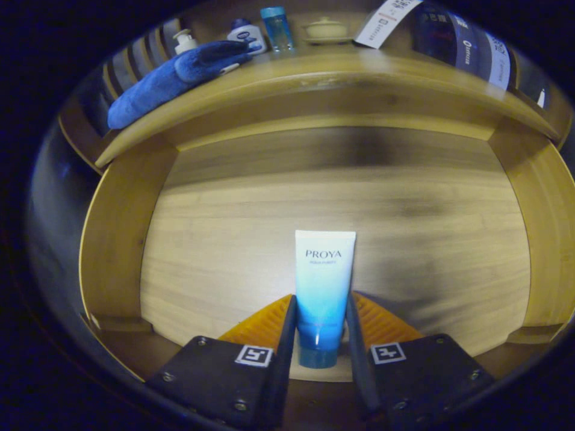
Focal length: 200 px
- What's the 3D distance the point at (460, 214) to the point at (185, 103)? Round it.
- 30 centimetres
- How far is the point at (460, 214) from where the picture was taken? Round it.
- 15 centimetres
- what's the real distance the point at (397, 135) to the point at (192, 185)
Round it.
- 28 centimetres
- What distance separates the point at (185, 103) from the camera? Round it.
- 13 centimetres
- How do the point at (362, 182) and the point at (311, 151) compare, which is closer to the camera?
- The point at (362, 182)
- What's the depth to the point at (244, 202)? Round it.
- 21 centimetres
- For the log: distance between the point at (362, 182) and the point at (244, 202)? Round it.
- 13 centimetres
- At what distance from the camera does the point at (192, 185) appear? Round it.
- 25 centimetres
